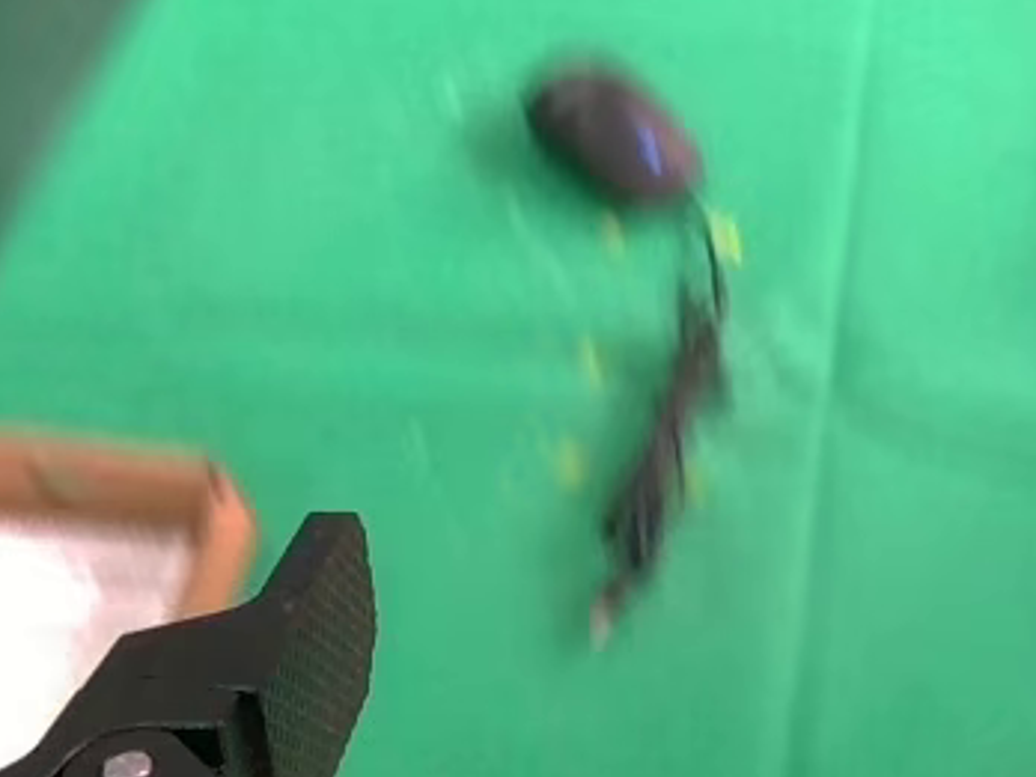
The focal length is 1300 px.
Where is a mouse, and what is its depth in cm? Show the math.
Position in the image: (608, 132)
Edge pixels: (543, 78), (693, 196)
Apparent size = sqrt((693 - 543)^2 + (196 - 78)^2) = 191 px
True size: about 9.3 cm
Distance from the camera = focal length * true size / apparent size = 1300 * 9.3 / 191 = 63.3 cm
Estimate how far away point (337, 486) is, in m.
0.57
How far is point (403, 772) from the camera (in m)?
0.50
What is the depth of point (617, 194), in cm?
63.5
